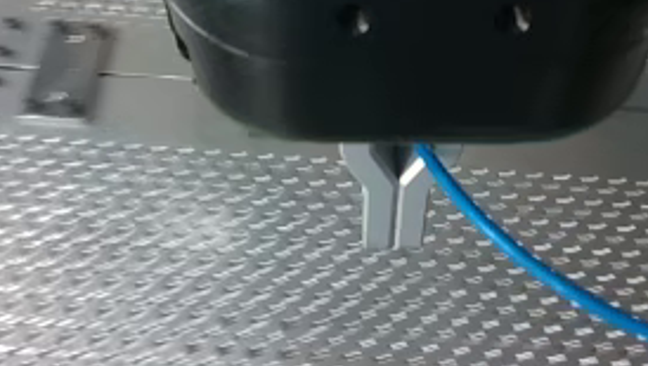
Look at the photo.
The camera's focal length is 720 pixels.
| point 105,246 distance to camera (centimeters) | 50.0 |
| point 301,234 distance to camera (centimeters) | 50.2 |
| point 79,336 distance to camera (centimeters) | 46.4 |
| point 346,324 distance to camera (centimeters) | 46.6 |
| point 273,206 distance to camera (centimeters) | 51.4 |
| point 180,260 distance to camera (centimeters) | 49.2 |
